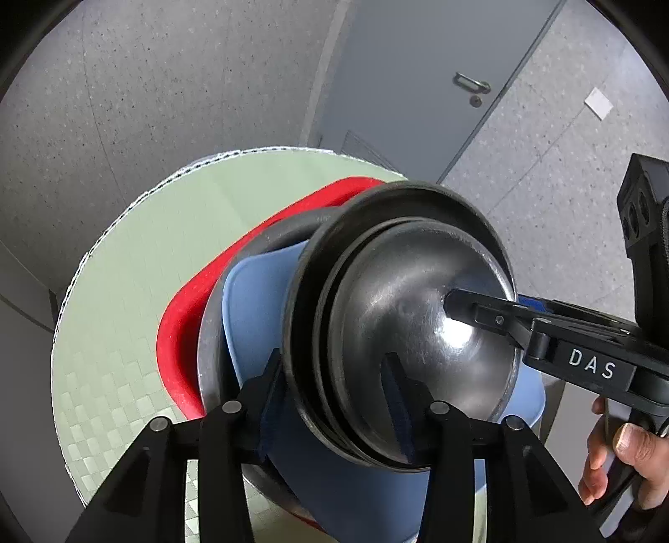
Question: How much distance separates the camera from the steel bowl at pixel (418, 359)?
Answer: Roughly 14.3cm.

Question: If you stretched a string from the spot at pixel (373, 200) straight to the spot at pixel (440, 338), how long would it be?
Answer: Roughly 9.0cm in a straight line.

